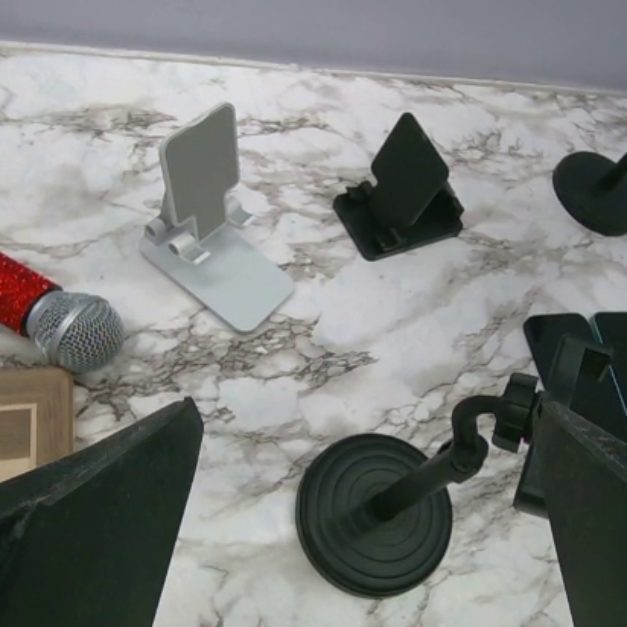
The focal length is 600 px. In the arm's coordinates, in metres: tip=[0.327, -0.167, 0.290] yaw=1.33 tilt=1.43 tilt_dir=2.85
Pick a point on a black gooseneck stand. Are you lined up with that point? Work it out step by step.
Black gooseneck stand: pixel (375, 502)
Where the gripper would land if lowered vertically: (222, 587)
Gap right in the picture ~ 0.090 m
Gap up in the picture ~ 0.054 m
Picture right, in the arm's axes = (cos(yaw), sin(yaw)) = (cos(1.33), sin(1.33)) = (0.238, 0.971)
Picture up, in the arm's axes = (-sin(yaw), cos(yaw)) = (-0.971, 0.238)
Move = gap right * picture right + gap up * picture up = 0.090 * (0.238, 0.971) + 0.054 * (-0.971, 0.238) = (-0.031, 0.100) m
Goal = tip + move = (0.327, -0.167) + (-0.031, 0.100) = (0.296, -0.067) m
Distance to move = sqrt((-0.031)**2 + 0.100**2) = 0.105 m
Lined up (within 0.02 m)? 0.105 >= 0.02, so no
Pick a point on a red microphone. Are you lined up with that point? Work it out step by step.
Red microphone: pixel (76, 327)
Where the gripper would land if lowered vertically: (222, 587)
Gap right in the picture ~ -0.113 m
Gap up in the picture ~ 0.133 m
Picture right, in the arm's axes = (cos(yaw), sin(yaw)) = (cos(1.33), sin(1.33)) = (0.238, 0.971)
Picture up, in the arm's axes = (-sin(yaw), cos(yaw)) = (-0.971, 0.238)
Move = gap right * picture right + gap up * picture up = -0.113 * (0.238, 0.971) + 0.133 * (-0.971, 0.238) = (-0.156, -0.078) m
Goal = tip + move = (0.327, -0.167) + (-0.156, -0.078) = (0.171, -0.245) m
Distance to move = sqrt((-0.156)**2 + (-0.078)**2) = 0.174 m
Lined up (within 0.02 m)? 0.174 >= 0.02, so no
